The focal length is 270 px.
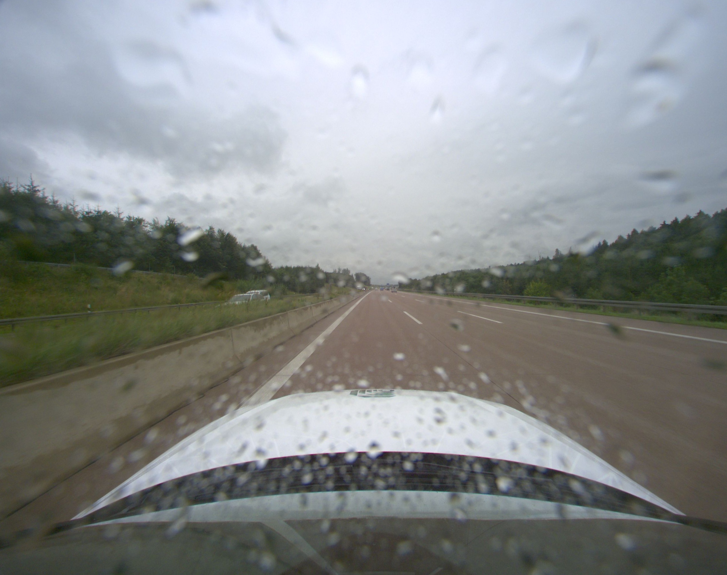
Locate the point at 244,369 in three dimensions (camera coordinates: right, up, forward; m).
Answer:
(-2.38, -1.57, 5.21)

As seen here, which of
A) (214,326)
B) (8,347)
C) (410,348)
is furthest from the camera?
(410,348)

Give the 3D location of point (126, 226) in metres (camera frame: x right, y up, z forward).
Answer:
(-47.52, 11.48, 53.46)

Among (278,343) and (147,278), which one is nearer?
(278,343)

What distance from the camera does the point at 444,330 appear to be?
954 cm

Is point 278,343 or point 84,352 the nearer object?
point 84,352

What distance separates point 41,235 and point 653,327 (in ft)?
186

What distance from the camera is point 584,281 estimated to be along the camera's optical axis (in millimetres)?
62693

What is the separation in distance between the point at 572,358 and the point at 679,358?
2.14m

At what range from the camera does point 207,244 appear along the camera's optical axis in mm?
62352

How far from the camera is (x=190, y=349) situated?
409 centimetres

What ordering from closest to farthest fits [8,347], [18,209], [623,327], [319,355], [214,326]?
[8,347] → [214,326] → [319,355] → [623,327] → [18,209]

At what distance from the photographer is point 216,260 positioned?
208 ft

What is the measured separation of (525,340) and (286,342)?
677cm

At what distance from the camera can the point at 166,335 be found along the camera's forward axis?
151 inches

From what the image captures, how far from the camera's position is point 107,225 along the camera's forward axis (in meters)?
42.7

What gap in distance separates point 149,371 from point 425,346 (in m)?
5.51

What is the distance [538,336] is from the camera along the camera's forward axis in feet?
27.5

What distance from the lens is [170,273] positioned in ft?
171

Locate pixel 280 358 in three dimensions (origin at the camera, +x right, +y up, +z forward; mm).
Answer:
(-1947, -1565, 5991)

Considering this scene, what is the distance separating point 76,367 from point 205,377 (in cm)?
172

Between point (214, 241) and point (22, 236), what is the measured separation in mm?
32818

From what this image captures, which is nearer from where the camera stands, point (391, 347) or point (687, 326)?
point (391, 347)
